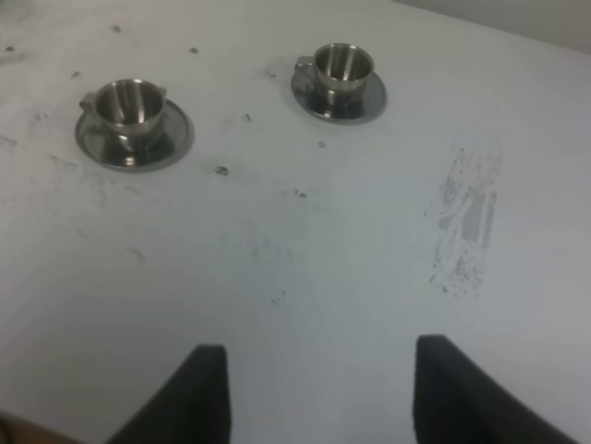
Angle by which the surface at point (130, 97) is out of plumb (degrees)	40
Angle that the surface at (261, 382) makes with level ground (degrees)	0
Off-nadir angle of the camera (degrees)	39
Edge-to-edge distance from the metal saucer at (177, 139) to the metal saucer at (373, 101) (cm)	10.6
